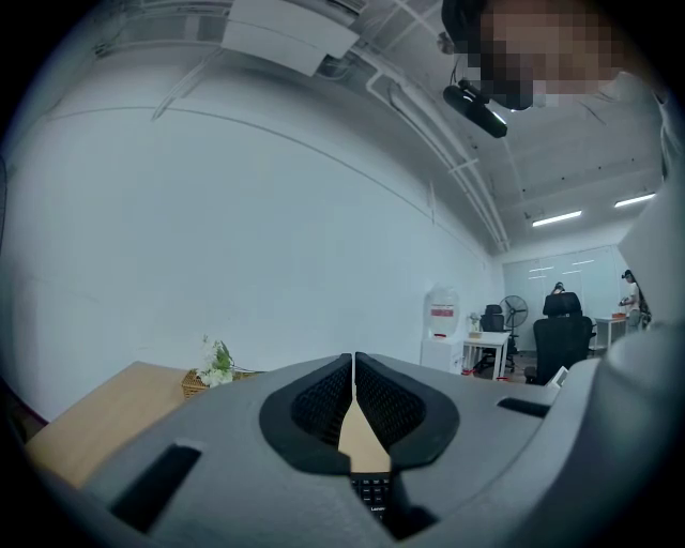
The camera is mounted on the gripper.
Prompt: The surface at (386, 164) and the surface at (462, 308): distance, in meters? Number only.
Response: 1.991

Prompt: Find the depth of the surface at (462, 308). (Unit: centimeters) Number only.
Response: 185.9

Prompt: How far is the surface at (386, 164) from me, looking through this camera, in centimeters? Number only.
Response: 138.7

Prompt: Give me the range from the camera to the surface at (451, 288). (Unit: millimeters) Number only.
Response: 1255

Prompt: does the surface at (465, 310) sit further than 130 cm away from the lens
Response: Yes.

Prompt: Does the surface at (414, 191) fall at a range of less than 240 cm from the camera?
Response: Yes.

